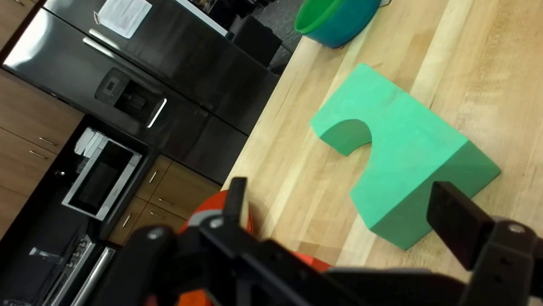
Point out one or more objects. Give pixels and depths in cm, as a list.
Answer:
- green block (409, 145): 20.2 cm

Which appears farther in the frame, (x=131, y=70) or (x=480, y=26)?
(x=131, y=70)

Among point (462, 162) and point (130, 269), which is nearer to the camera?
point (130, 269)

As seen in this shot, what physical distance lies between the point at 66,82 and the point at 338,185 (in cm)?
185.6

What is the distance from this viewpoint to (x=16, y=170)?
1866 mm

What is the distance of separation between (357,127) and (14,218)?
89.15 inches

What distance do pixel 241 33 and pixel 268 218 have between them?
2620mm

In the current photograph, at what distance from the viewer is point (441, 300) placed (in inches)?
3.26

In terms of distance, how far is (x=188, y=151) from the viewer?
201.8cm

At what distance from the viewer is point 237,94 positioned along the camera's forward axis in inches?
83.59

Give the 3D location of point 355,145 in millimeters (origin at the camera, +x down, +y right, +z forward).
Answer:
(-7, 76, 299)

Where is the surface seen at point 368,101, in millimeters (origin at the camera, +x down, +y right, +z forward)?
(-41, 77, 261)

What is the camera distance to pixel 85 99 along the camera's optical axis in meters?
1.767

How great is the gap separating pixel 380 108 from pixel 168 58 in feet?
6.221

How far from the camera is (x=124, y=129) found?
185.9 cm

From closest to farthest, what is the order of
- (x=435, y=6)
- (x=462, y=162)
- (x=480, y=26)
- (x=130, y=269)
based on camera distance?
(x=130, y=269) → (x=462, y=162) → (x=480, y=26) → (x=435, y=6)

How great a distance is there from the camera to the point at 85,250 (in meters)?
1.904

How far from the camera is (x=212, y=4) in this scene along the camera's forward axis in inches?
192.14
